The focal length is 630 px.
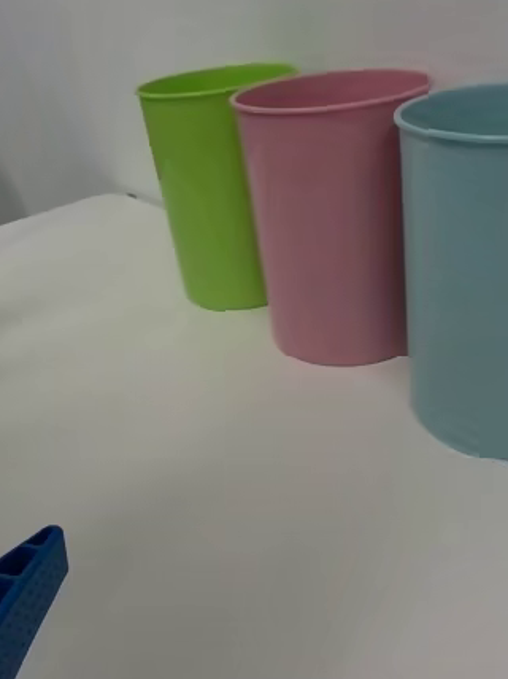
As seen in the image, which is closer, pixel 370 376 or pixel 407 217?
pixel 407 217

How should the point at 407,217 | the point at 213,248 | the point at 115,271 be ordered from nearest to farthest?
the point at 407,217, the point at 213,248, the point at 115,271

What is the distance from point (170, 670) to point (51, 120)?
43.28 inches

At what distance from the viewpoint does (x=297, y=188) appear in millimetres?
476

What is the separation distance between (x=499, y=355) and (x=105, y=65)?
800 mm

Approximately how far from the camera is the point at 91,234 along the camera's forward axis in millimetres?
953

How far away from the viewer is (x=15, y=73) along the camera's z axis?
122.5 centimetres

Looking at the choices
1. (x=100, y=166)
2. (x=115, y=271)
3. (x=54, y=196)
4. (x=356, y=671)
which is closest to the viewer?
(x=356, y=671)

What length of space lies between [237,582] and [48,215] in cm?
84.3

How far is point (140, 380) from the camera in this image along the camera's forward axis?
1.896 feet

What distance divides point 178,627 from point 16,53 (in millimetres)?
1144

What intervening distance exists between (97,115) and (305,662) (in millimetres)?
947

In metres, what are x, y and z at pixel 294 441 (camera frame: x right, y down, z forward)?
(0.031, 0.077, 0.472)

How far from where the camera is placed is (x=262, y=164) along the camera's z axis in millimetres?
489

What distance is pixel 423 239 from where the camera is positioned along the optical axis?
39.1 centimetres

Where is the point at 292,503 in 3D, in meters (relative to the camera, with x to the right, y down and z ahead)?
(0.026, 0.110, 0.417)

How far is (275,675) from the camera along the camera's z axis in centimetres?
31.3

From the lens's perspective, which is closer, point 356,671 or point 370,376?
point 356,671

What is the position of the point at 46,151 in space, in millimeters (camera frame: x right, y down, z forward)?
(-410, -372, 1278)

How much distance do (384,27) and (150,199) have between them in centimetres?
56.5

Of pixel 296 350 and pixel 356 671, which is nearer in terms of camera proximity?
pixel 356 671

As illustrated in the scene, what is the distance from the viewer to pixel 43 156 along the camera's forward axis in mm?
1305

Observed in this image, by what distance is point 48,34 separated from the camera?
41.56 inches
